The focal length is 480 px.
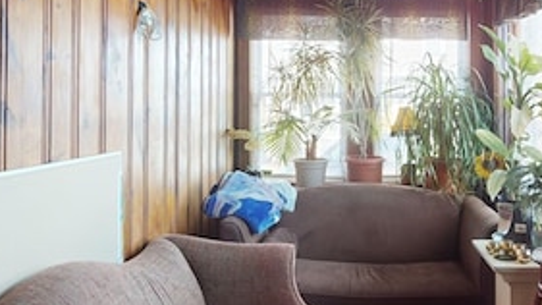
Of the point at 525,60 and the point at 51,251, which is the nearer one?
the point at 51,251

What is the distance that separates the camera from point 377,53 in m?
3.77

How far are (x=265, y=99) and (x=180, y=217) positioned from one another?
1.41 meters

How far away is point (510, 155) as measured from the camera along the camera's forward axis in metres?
2.34

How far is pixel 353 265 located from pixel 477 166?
41.4 inches

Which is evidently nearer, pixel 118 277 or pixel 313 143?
pixel 118 277

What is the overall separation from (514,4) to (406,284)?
6.35 ft

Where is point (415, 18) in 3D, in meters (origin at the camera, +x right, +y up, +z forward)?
(1.24, 1.14, 3.85)

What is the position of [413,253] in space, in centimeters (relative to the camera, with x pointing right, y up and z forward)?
(100, -69, 328)

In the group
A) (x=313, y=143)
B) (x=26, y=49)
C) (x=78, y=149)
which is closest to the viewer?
(x=26, y=49)

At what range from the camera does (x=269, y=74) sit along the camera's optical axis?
4.16 meters

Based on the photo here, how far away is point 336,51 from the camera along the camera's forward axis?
152 inches

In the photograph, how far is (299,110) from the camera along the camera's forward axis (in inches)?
155

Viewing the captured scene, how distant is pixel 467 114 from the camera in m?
3.29

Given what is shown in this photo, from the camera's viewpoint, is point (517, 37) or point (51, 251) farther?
point (517, 37)

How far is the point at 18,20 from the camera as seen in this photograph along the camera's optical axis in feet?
5.73

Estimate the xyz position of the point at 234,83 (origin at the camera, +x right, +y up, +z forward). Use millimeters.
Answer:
(-263, 594, 4197)

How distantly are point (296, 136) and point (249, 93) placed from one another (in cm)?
63

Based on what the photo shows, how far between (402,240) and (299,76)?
4.84ft

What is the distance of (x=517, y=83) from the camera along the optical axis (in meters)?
2.35

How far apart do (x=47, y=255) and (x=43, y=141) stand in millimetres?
392

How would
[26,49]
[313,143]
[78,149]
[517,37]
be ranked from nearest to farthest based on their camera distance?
[26,49] < [78,149] < [517,37] < [313,143]

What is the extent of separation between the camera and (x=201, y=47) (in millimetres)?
3418
